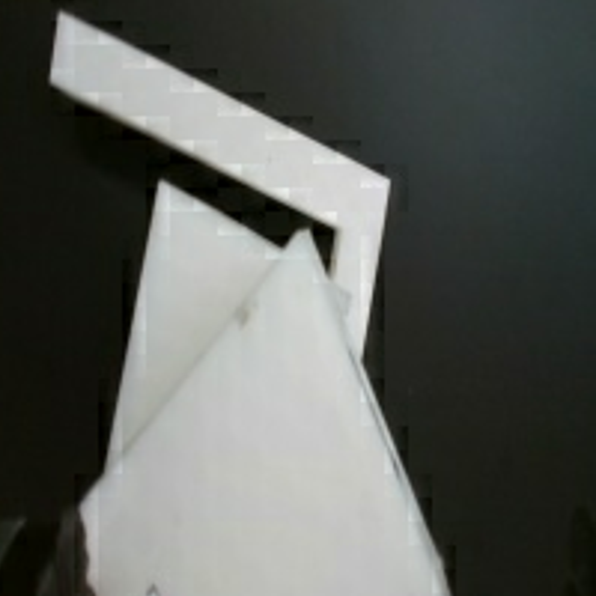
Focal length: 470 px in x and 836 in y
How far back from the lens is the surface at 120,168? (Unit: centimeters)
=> 26.1 cm.
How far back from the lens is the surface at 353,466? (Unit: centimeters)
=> 8.9 cm.
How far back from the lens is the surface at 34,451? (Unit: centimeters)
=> 26.4 cm.
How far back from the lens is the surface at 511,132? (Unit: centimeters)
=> 26.7 cm.
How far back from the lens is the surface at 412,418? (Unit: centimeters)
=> 27.1 cm.
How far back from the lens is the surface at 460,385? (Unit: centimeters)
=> 27.1 cm.
